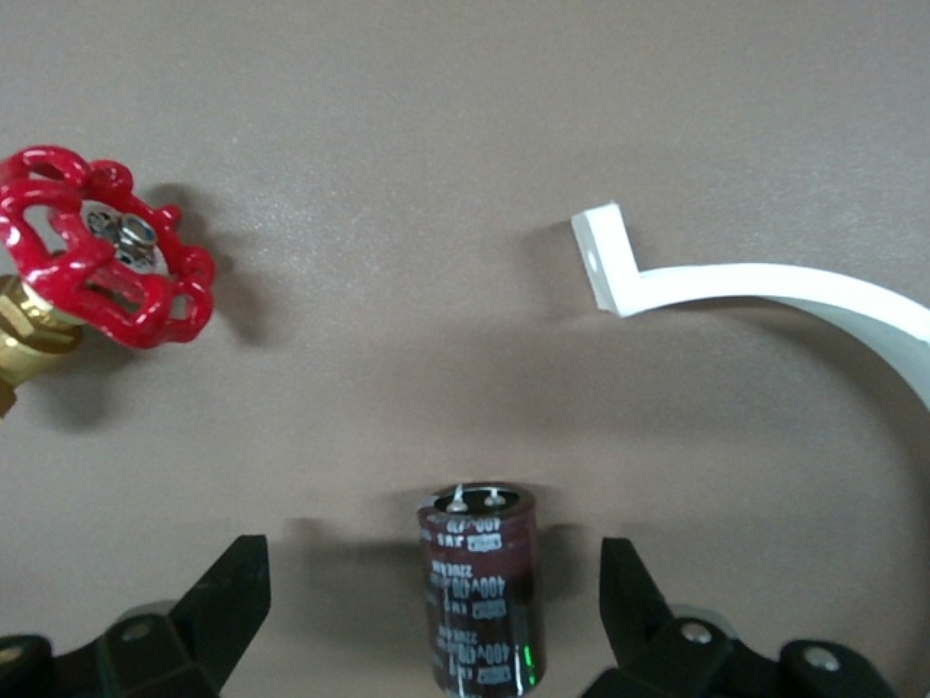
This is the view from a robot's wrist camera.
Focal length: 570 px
In order to align with the white curved bracket, should the arm translate left or right?
right
In order to align with the dark brown cylindrical electrolytic capacitor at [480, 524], should the arm translate left or right?
right
quick one: wrist camera frame, up or down for the fingers to point at the white curved bracket
up
Up or down in the image to point at the dark brown cylindrical electrolytic capacitor?
up
Depth reading at the white curved bracket? Write numbers in words.
thirteen centimetres
What's the camera's distance to the dark brown cylindrical electrolytic capacitor? Write numbers in words.
thirteen centimetres
